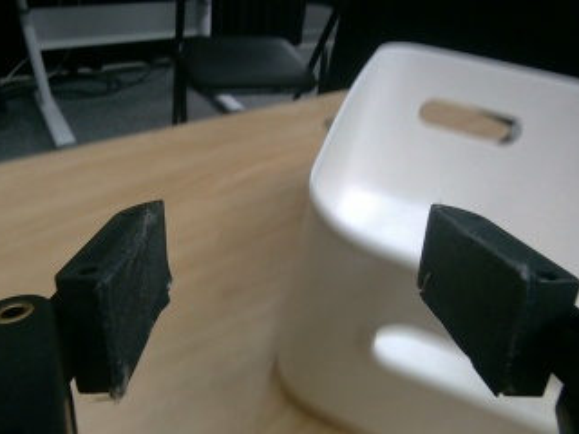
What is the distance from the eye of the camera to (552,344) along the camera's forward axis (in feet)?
0.24

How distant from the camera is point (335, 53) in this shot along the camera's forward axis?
57.41 inches

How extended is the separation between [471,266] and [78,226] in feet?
1.05

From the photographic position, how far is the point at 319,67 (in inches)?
47.81

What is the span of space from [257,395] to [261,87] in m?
0.96

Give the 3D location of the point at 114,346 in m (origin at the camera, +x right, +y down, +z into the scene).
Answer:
(-0.031, 0.023, 0.067)

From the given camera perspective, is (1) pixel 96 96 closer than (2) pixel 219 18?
Yes

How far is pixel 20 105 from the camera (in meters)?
1.61

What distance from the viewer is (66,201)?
1.123 ft

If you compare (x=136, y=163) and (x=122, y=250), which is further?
(x=136, y=163)

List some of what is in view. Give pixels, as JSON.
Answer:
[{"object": "white bin", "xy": [511, 225]}]

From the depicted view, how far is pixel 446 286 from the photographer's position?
93 mm

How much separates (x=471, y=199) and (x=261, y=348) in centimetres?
23.9

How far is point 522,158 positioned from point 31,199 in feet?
1.41

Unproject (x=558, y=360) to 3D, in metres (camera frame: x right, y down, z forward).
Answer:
(0.046, 0.025, 0.071)

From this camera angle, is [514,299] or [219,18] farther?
[219,18]

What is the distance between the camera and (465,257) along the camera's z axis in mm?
86

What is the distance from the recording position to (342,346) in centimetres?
18.5
